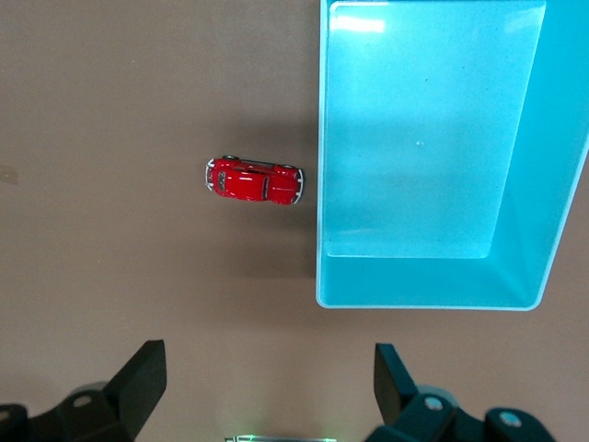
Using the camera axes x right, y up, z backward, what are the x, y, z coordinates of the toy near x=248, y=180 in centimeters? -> (-5.3, 4.7, -39.8)
